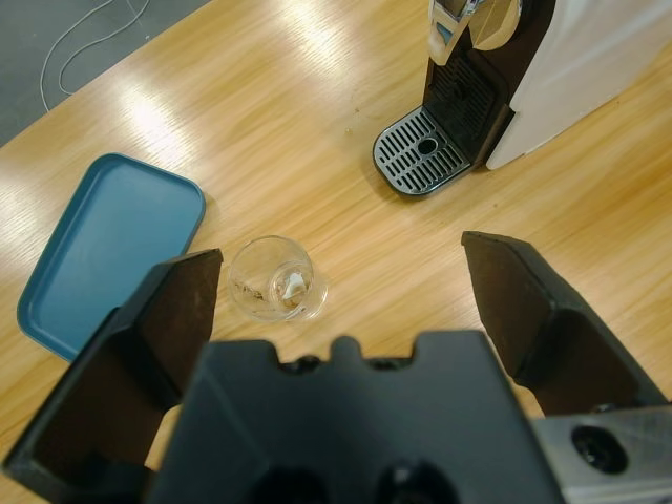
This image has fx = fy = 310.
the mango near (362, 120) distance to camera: Not in frame.
camera distance difference the spot at (20, 81) vs the spot at (365, 215): 1132 mm.
sensor-to-spot at (348, 200) distance: 344 mm.
blue tray position in the image: (111, 247)
